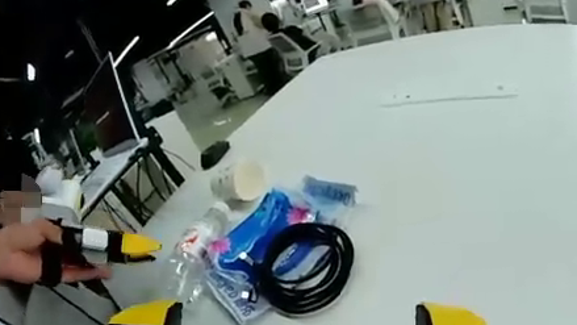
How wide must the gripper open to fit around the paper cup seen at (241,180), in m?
0.062m.
